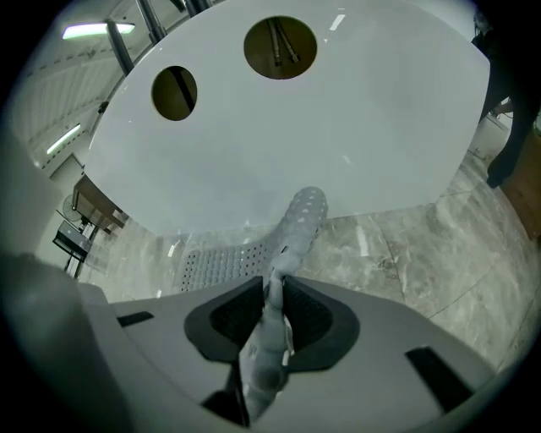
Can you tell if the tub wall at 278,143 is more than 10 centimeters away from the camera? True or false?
true

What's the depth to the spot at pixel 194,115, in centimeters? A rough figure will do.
approximately 18 centimeters

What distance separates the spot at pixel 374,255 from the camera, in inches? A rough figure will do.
approximately 12 inches

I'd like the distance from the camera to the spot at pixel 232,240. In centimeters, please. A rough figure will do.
approximately 47 centimeters

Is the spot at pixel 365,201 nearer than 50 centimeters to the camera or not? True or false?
true

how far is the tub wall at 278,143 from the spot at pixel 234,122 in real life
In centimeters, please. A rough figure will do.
approximately 9 centimeters

